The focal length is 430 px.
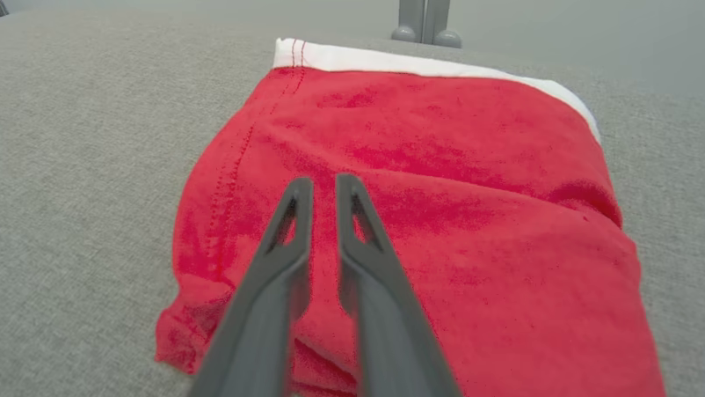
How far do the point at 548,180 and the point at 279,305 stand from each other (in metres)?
0.132

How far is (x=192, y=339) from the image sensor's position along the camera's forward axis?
0.464 ft

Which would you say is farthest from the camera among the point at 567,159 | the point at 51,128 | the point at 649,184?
the point at 51,128

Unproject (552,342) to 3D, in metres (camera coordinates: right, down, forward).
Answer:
(0.054, 0.039, 0.127)

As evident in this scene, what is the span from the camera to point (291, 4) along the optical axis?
0.708 m

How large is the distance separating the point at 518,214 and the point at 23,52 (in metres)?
0.441

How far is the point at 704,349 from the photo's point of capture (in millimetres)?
164

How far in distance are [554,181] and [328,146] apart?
85 mm

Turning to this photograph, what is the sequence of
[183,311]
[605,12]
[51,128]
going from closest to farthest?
[183,311] < [51,128] < [605,12]

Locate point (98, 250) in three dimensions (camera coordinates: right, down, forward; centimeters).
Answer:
(-11.8, 2.5, 19.4)

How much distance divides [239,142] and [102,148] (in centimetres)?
13.3

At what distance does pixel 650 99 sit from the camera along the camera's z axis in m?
0.287

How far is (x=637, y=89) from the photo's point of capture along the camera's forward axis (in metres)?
0.301

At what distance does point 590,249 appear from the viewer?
14.7 cm

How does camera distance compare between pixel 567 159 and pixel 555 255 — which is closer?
pixel 555 255

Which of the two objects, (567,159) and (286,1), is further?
(286,1)

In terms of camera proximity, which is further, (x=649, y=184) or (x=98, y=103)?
(x=98, y=103)

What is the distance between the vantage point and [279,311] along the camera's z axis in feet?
0.231

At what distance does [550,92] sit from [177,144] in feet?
0.649

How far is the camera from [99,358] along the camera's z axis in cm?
16.2

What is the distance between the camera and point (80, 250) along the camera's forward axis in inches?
7.66

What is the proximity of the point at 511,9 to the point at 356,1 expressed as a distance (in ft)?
0.749

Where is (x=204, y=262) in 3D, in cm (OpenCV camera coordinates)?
(-4.9, 2.1, 14.3)
